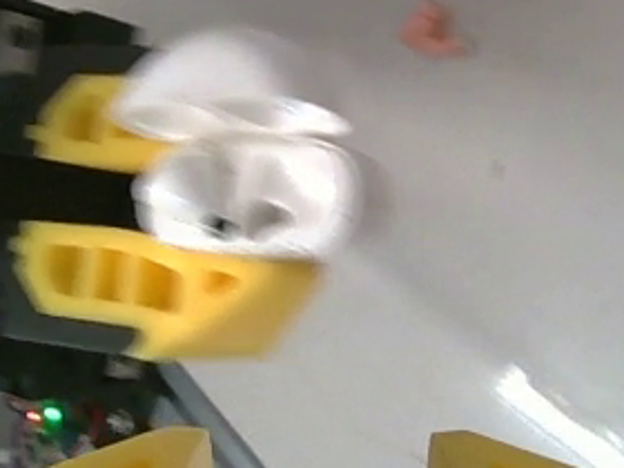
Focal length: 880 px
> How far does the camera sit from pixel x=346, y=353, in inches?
Approximately 15.9 in.
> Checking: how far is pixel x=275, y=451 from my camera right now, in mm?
Approximately 435 mm.
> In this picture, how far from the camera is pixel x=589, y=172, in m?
Approximately 0.317 m.
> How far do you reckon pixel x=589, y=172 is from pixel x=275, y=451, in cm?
Approximately 21.0 cm.
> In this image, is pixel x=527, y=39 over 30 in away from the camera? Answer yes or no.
No.
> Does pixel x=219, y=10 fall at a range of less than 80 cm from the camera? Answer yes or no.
Yes.
